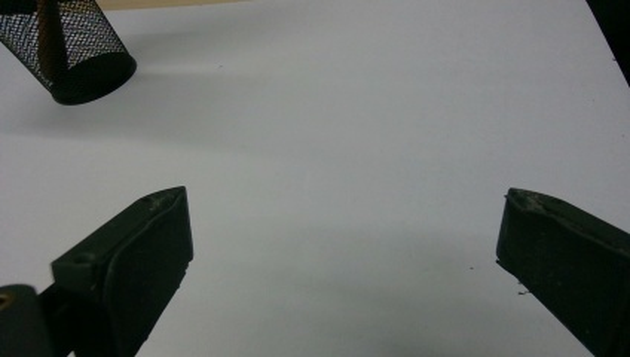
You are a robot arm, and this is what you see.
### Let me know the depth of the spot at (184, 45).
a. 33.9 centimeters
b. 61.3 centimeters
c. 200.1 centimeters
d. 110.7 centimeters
a. 33.9 centimeters

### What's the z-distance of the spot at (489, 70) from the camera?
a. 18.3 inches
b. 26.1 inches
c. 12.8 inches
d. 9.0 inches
d. 9.0 inches

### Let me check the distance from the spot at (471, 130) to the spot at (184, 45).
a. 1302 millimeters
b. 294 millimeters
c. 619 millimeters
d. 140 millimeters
b. 294 millimeters

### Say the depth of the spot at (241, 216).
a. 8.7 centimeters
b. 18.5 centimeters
b. 18.5 centimeters

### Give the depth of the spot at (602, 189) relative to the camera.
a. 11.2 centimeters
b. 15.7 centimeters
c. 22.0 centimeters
b. 15.7 centimeters

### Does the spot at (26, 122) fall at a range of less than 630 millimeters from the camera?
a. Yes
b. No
a. Yes

